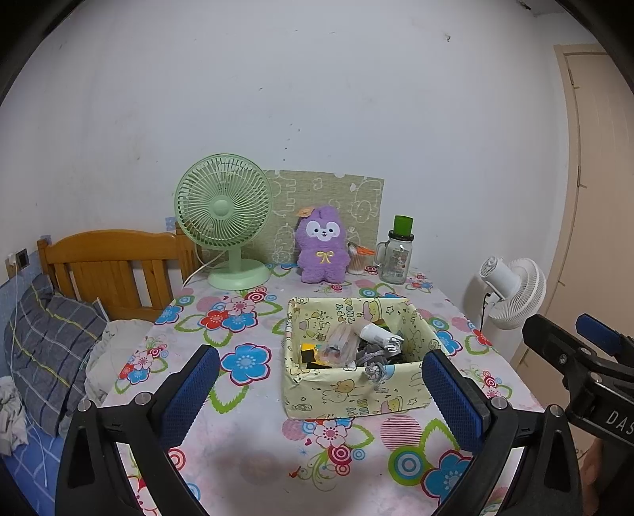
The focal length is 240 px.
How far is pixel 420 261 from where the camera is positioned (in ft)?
2.65

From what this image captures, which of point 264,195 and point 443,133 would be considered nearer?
point 264,195

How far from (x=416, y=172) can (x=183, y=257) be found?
2.554ft

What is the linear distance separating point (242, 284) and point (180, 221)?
0.22m

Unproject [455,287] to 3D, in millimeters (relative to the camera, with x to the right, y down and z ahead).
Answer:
(547, 41, 870)

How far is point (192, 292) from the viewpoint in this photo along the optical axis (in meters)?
0.55

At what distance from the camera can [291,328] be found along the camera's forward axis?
297 millimetres

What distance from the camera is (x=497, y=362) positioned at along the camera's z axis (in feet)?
1.19

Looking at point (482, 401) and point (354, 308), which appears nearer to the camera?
point (482, 401)

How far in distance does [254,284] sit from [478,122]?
37.04 inches

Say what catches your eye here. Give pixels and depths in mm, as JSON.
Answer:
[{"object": "green desk fan", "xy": [226, 230], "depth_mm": 483}, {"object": "flowered table", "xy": [238, 429], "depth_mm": 249}, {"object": "pale yellow fabric box", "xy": [353, 393], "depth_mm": 247}, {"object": "wooden headboard", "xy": [111, 266], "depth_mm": 652}, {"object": "purple plush toy", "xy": [322, 250], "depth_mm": 626}, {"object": "white floor fan", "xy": [511, 294], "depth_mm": 674}]

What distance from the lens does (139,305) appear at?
0.75 metres

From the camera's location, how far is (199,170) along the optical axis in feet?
1.37

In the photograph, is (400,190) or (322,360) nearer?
(322,360)

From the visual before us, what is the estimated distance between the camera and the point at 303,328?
0.38 meters

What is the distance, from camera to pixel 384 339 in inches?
11.63

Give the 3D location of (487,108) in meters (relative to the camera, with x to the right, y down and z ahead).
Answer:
(0.635, -0.637, 0.583)

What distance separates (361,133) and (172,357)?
28.61 inches
